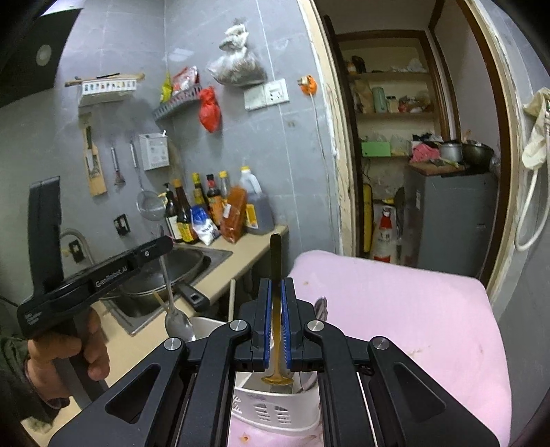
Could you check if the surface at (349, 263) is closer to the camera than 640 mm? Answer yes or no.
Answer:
Yes
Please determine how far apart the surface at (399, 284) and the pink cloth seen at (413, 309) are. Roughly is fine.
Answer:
81 mm
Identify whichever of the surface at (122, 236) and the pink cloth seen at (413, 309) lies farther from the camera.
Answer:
The surface at (122, 236)
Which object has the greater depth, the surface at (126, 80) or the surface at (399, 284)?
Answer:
The surface at (126, 80)
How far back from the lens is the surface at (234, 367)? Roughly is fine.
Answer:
63 mm
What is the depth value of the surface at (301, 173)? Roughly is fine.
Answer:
724 mm
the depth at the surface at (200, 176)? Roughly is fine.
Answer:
933 mm
